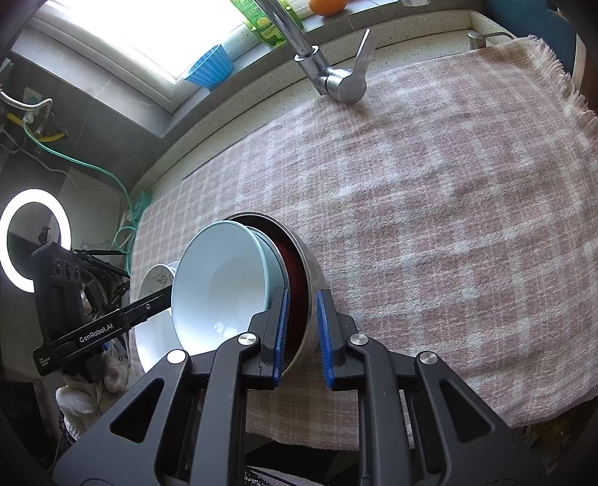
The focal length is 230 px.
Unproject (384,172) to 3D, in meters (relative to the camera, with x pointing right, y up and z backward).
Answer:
(0.081, 0.062, -0.208)

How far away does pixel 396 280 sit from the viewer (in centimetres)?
17.7

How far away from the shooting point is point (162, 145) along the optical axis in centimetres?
51.7

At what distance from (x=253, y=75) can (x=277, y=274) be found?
1.415ft

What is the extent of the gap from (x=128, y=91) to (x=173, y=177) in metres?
0.299

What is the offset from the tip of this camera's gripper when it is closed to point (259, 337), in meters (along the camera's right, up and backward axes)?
(-0.016, -0.002, 0.049)

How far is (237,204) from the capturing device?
30.0 cm

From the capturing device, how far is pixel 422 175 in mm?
187

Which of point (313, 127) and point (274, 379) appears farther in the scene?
point (313, 127)

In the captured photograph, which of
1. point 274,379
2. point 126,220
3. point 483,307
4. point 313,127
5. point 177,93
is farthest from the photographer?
point 126,220

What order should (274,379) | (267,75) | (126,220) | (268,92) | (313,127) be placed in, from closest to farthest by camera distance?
(274,379) → (313,127) → (267,75) → (268,92) → (126,220)

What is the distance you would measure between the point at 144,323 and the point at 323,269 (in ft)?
1.021

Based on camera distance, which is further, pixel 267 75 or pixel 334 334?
pixel 267 75

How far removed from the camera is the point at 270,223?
159mm

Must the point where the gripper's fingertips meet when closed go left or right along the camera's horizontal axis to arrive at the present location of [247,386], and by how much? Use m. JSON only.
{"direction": "left", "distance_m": 0.019}

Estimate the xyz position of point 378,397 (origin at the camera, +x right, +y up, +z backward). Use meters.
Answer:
(0.022, -0.045, -0.050)

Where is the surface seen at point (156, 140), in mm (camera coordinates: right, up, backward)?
(-385, 259, -494)

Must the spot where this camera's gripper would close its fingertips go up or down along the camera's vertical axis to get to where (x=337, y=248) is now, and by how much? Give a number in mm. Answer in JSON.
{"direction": "up", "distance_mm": 25}

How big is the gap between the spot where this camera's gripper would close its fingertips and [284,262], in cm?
2.6

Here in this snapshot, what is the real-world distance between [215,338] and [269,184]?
193 mm

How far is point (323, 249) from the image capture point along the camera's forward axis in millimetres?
220

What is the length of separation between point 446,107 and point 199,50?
1.890 ft

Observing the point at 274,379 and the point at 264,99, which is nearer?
the point at 274,379

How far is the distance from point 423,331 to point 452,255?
65mm

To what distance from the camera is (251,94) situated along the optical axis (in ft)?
1.341

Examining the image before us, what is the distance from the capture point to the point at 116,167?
1.798 ft

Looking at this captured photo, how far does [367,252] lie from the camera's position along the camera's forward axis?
0.647 feet
